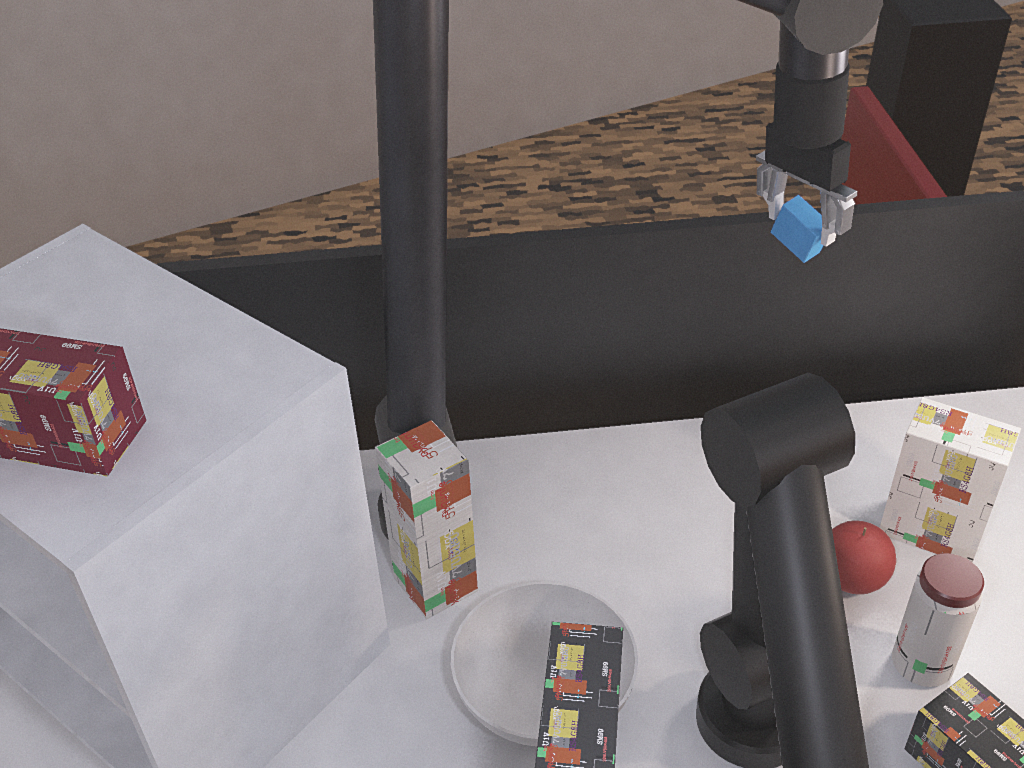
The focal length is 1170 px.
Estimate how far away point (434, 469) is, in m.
1.117
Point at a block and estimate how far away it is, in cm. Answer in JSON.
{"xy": [799, 228], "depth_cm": 116.8}
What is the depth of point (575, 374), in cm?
146.8
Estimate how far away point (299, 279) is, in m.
1.326
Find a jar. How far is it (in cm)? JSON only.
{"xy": [938, 619], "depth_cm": 108.6}
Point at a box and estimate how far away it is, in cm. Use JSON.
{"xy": [428, 517], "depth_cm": 114.1}
